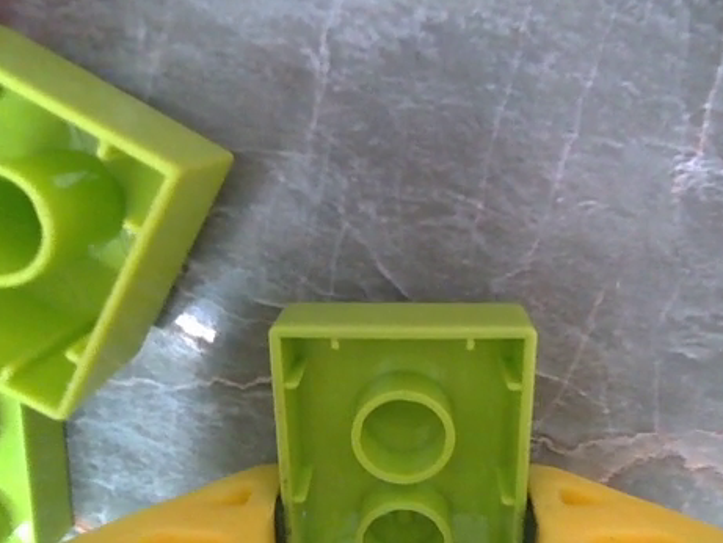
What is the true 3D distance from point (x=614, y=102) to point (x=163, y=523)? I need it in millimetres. 76 mm.
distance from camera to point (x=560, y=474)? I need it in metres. 0.084 m.
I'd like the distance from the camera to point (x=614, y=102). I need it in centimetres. 7.6 cm.
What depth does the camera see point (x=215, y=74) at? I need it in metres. 0.080 m.
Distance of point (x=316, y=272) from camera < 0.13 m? Yes.
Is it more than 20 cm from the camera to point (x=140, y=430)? No.
